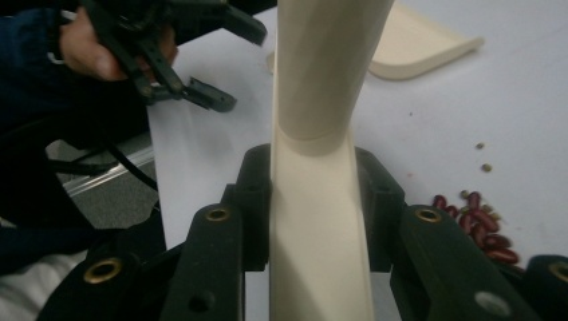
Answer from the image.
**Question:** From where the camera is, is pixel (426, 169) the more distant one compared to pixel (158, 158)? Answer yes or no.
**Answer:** No.

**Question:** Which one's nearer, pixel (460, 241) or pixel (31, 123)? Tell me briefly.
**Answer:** Pixel (460, 241) is the nearer one.

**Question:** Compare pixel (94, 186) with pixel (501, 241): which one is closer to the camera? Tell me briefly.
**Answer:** That would be pixel (501, 241).

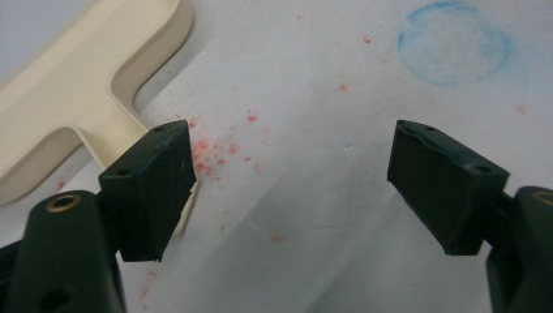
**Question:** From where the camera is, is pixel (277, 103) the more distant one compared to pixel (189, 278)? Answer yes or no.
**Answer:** Yes.

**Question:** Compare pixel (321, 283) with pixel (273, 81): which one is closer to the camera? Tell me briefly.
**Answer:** That would be pixel (321, 283).

